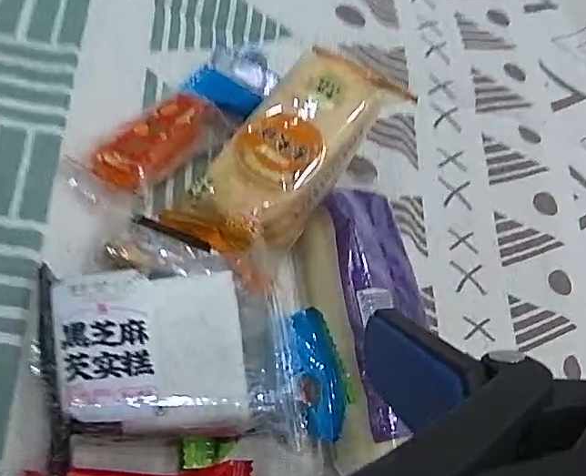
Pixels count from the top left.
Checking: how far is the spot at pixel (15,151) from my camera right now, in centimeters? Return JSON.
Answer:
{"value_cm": 22.2}
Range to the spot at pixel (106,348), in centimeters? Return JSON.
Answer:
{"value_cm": 17.9}
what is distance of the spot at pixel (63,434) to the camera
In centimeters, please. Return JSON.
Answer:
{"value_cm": 17.3}
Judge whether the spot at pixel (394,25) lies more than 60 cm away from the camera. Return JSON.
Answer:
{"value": false}
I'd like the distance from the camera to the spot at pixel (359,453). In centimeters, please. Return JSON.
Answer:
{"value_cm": 21.6}
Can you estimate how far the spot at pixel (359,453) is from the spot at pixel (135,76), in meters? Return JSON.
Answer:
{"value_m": 0.167}
